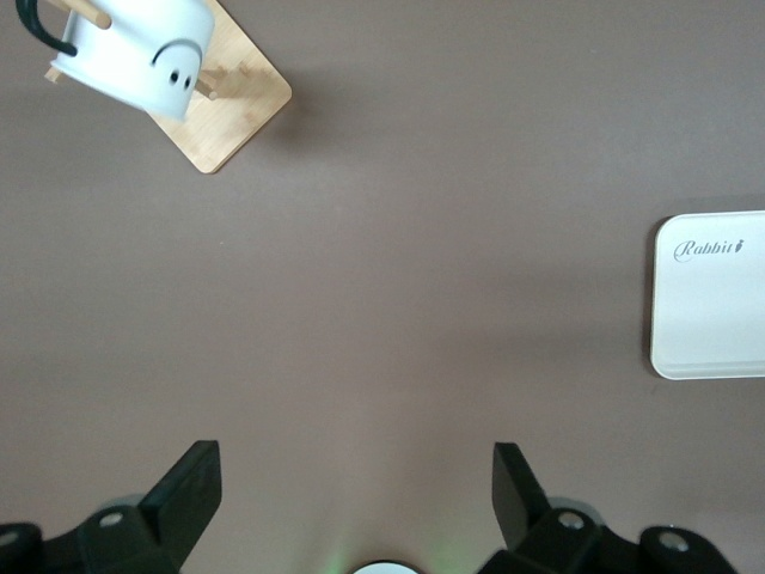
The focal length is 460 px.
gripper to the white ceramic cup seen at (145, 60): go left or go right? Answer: Left
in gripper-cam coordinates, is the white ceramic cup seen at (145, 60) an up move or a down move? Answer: Up
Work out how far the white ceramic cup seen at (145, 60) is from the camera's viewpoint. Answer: About 30.9 centimeters
